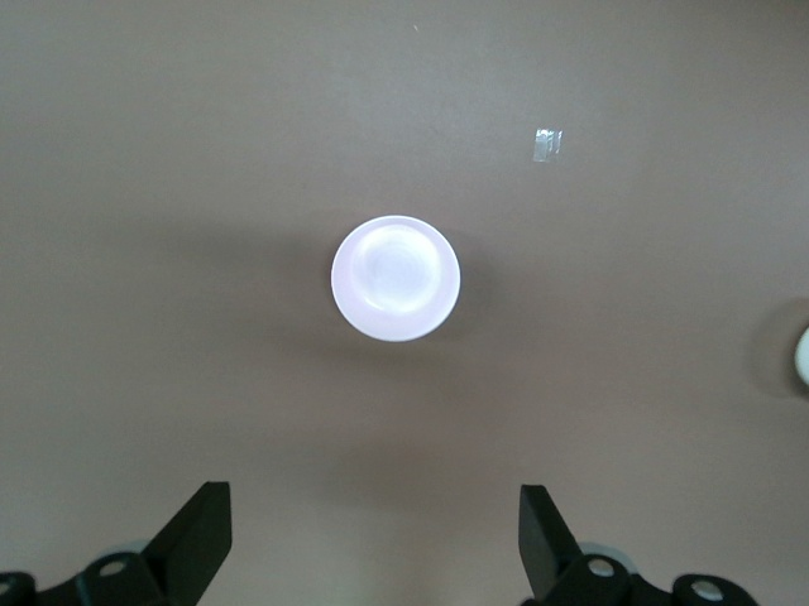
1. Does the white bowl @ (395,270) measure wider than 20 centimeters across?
Nope.
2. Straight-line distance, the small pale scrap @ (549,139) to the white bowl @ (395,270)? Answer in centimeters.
Approx. 19.6 centimeters.
